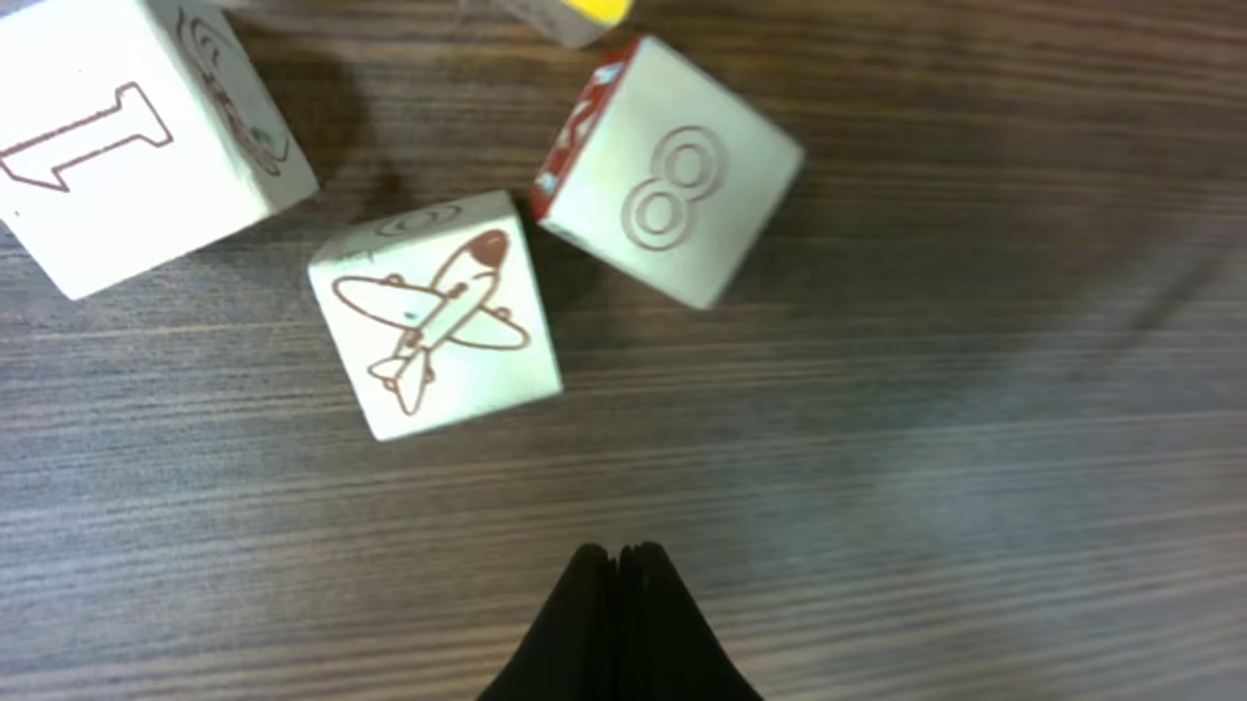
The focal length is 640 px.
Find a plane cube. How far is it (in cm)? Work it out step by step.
Position in the image: (421, 275)
Endpoints: (335, 343), (537, 290)
Size in the image = sqrt((537 - 335)^2 + (343 - 290)^2) = 209 px
Real size: about 3.0 cm
Depth = focal length * real size / size in the image = 640 * 3.0 / 209 = 9.2 cm
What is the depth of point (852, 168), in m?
0.132
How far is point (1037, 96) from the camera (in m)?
0.135
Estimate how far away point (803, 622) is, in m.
0.176
